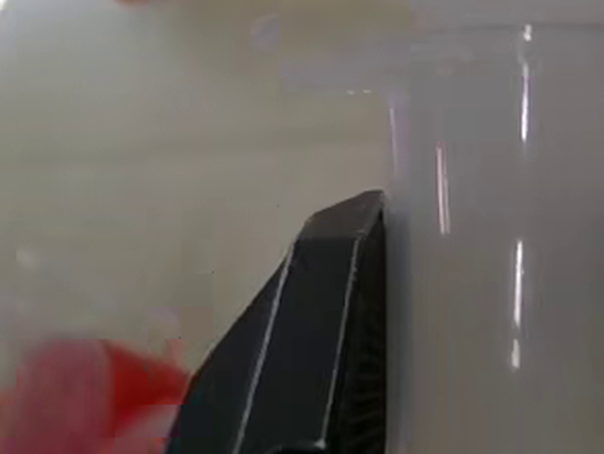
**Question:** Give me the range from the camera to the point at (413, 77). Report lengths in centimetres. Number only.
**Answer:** 8.2

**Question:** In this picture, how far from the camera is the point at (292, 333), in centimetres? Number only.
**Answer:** 6.9

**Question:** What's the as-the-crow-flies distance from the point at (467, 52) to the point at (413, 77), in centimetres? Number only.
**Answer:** 0.6

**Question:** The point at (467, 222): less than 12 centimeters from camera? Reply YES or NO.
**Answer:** YES

